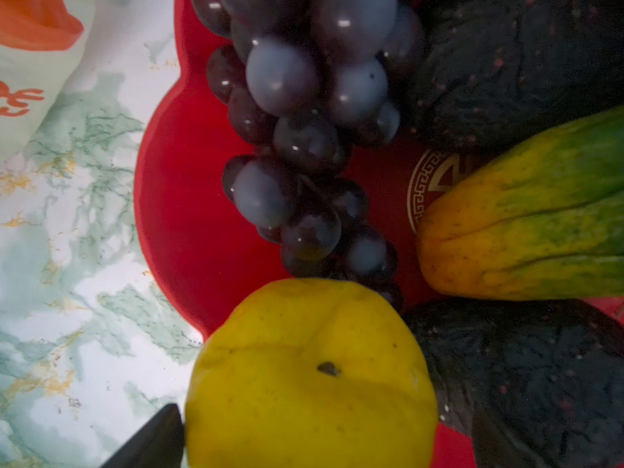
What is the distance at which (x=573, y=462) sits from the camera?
0.094m

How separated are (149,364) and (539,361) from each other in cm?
19.9

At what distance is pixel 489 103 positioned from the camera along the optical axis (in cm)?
9.2

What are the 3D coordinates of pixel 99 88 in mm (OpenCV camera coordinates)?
(-113, -73, 181)

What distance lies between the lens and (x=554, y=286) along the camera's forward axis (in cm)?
9.1

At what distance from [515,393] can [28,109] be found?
21.2 centimetres

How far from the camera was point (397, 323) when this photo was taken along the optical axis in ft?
0.312

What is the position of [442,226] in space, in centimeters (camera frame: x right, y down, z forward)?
(4.7, -0.2, 11.5)

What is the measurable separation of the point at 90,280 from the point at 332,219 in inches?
6.89

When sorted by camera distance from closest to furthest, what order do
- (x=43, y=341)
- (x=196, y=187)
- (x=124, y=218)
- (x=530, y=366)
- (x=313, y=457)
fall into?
(x=313, y=457) < (x=530, y=366) < (x=196, y=187) < (x=124, y=218) < (x=43, y=341)

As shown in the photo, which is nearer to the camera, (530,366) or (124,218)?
(530,366)

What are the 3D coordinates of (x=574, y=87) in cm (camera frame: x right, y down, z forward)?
(7.3, -3.9, 8.9)

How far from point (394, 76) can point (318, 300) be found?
0.063m

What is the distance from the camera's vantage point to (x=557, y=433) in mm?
93

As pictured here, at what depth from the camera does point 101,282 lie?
0.660 feet

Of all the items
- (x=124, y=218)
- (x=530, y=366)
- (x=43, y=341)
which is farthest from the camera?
(x=43, y=341)

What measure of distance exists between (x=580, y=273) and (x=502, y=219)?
0.024 metres

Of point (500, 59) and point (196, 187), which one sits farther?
point (196, 187)

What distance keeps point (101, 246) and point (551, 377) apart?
22.0 centimetres

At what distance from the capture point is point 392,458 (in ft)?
0.248

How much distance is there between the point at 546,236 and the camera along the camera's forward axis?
0.292 ft

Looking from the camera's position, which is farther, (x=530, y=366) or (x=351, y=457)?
(x=530, y=366)

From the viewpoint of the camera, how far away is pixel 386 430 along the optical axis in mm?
77
